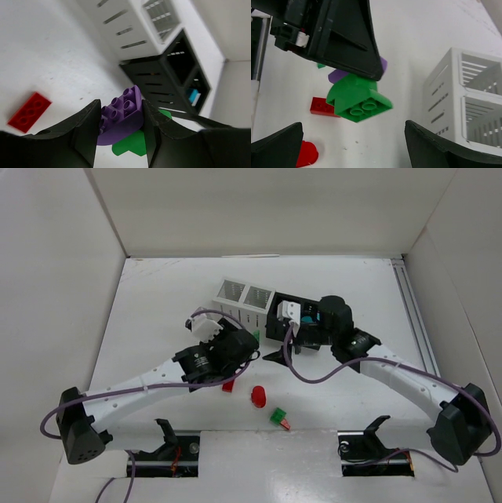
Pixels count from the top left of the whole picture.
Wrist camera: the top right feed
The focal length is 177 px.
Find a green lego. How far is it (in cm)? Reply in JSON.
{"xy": [359, 101], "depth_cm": 16.0}
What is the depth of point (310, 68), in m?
0.425
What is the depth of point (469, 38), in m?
0.529
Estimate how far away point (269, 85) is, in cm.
39.5
